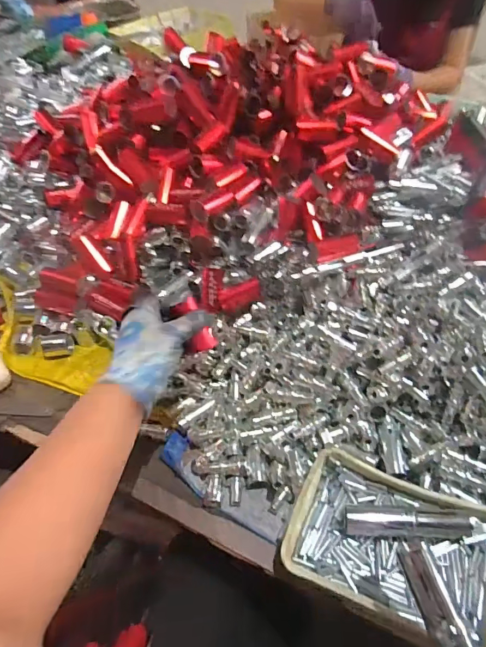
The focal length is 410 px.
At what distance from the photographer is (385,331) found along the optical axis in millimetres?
468

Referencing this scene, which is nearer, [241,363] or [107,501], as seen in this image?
[107,501]

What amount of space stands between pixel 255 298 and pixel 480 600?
426 mm

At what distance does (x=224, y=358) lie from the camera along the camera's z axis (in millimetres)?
535

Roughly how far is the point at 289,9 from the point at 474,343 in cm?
123.3

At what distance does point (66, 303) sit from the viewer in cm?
63.2

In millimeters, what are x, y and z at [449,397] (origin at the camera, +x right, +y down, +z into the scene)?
(235, 86, 444)

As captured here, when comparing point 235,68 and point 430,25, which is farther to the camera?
point 430,25

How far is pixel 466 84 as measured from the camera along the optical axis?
6.552 feet

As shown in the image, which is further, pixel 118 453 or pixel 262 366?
pixel 262 366

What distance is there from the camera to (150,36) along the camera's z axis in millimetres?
1250

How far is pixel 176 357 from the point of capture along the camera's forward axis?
0.431 meters

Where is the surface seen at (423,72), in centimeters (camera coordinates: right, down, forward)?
(54.2, -73.5, 125.6)

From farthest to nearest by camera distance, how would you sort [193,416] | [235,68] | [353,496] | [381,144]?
[235,68], [381,144], [193,416], [353,496]

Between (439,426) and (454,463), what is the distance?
0.147 feet

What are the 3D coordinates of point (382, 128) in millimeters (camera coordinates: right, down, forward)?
(224, -303, 665)

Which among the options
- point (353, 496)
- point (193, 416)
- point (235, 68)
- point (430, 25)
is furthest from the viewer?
point (430, 25)

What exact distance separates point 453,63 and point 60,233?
1.185 m

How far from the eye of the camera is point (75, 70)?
105.7 centimetres

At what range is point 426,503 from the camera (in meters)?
0.410

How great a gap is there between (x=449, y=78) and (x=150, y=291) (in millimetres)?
1165

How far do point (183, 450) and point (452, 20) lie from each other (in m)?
1.337

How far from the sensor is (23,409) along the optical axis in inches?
21.62
